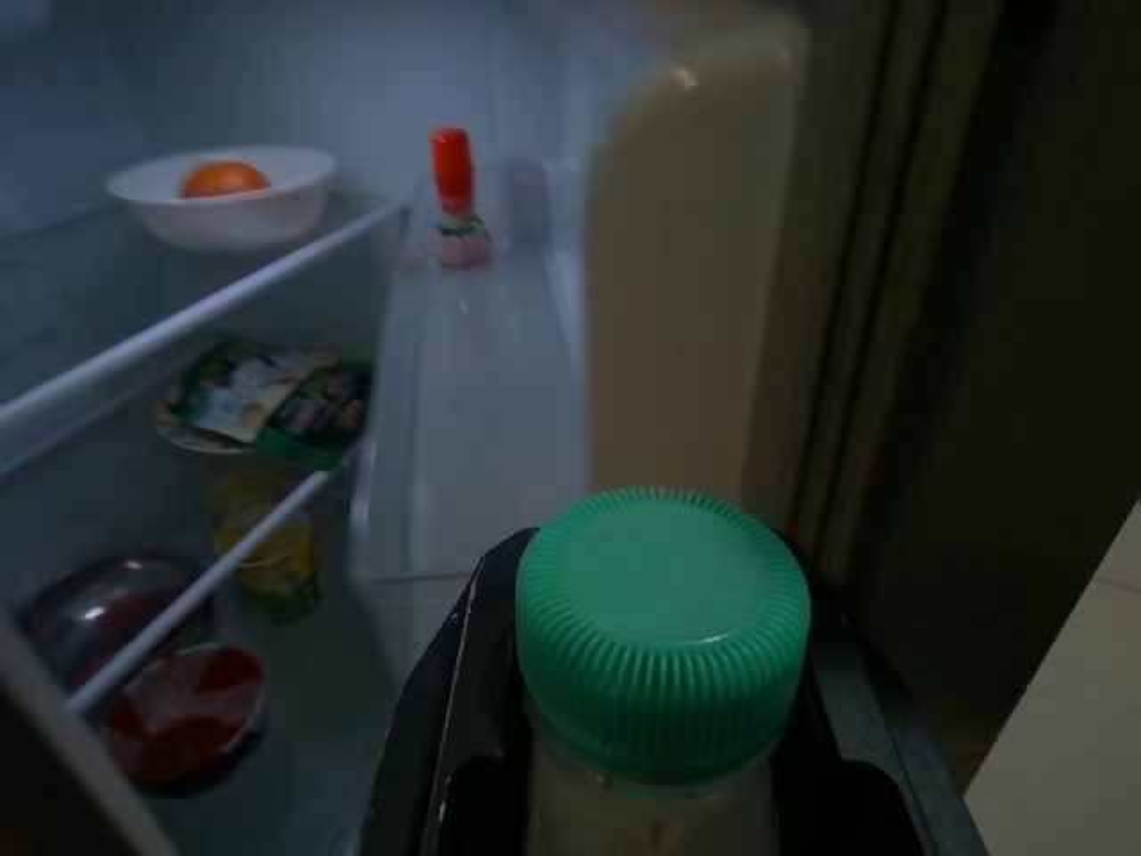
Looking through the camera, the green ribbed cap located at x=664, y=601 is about 66 mm away.
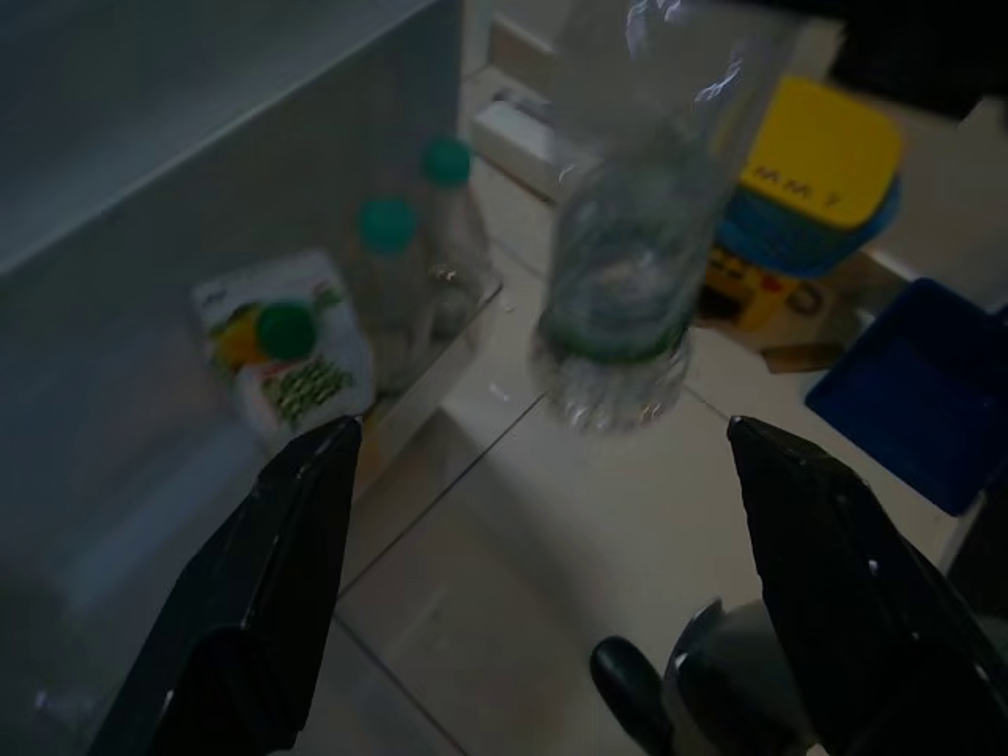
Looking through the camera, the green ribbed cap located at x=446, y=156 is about 361 mm away.
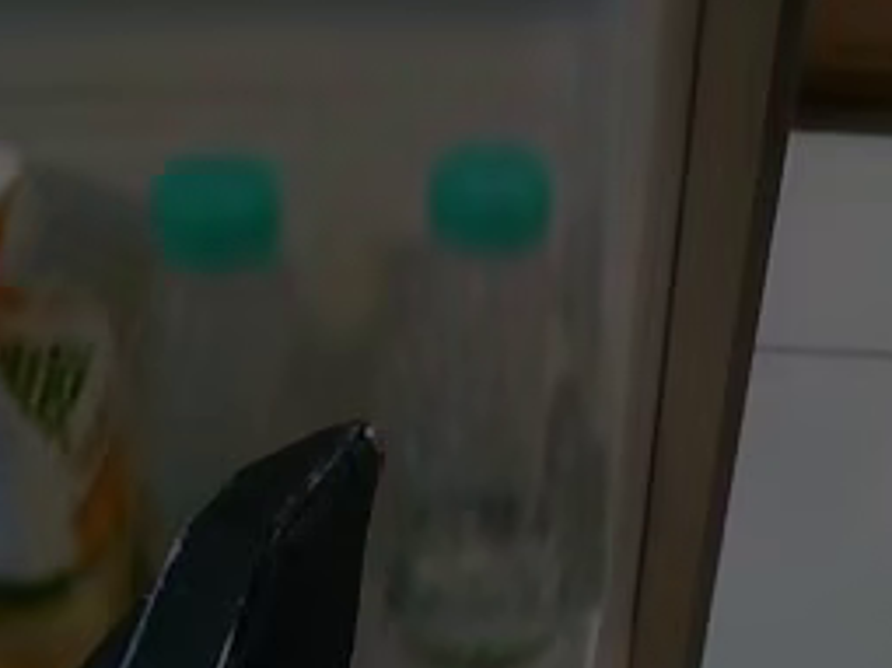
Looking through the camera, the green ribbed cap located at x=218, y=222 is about 315 mm away.
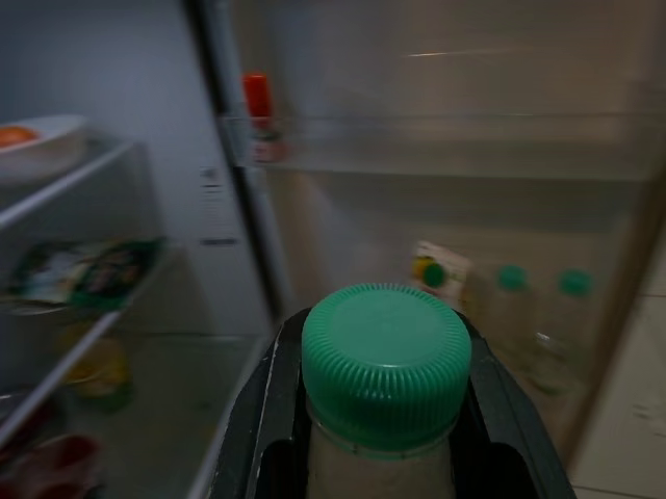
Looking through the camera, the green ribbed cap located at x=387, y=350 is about 62 mm away.
